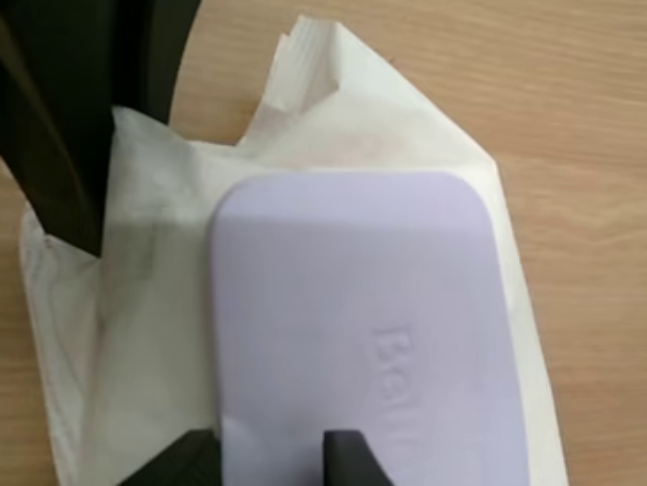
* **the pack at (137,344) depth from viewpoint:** 13 centimeters
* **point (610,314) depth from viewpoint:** 27 centimeters
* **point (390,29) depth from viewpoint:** 24 centimeters
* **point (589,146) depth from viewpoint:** 27 centimeters
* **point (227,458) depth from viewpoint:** 12 centimeters
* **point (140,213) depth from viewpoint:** 13 centimeters
